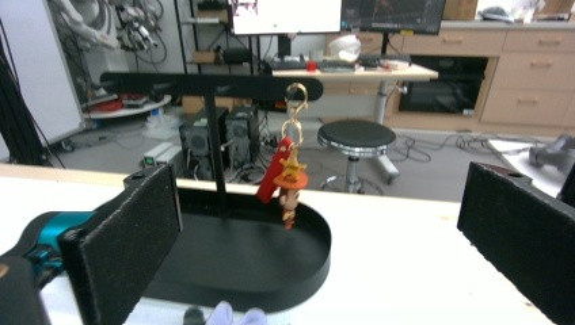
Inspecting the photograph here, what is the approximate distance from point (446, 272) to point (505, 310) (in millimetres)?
62

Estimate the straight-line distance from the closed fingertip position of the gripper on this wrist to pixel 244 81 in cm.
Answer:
21.3

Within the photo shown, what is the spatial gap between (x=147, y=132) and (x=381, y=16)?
77.47 inches

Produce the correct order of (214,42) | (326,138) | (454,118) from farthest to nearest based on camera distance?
1. (214,42)
2. (454,118)
3. (326,138)

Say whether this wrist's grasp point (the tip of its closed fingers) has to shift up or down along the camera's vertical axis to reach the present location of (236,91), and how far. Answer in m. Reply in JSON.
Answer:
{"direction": "up", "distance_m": 0.079}

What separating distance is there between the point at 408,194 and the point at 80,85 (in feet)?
9.111

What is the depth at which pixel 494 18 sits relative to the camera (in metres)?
2.218

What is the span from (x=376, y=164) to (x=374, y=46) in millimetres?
939

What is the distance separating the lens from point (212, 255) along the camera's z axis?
338 millimetres

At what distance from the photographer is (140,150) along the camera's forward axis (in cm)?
213.8

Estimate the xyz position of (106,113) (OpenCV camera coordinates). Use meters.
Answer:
(-1.539, -0.416, 2.488)

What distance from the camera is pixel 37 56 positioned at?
1.861 meters

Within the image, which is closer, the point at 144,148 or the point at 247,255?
the point at 247,255

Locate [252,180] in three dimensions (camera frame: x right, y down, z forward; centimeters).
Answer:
(-20.7, 11.2, 175.5)

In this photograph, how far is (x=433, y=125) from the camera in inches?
99.43

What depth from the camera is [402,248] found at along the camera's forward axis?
0.351 metres

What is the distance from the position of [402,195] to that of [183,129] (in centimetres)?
123.6

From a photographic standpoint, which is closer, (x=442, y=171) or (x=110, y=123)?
(x=442, y=171)

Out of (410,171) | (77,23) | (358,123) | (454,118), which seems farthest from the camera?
(454,118)

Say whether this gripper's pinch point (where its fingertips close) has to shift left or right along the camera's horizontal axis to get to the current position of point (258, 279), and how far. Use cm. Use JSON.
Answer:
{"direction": "left", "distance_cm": 4.0}

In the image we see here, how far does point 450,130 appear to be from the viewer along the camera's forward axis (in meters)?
2.515

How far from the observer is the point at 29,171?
21.66 inches

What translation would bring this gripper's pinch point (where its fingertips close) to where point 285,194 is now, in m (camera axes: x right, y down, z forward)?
(-0.011, 0.030, 0.224)

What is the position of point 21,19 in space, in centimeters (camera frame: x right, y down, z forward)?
(-158.2, -84.5, 174.3)

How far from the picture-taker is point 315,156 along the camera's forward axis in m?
2.095

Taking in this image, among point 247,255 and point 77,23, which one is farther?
point 77,23

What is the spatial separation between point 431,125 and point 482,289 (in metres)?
2.475
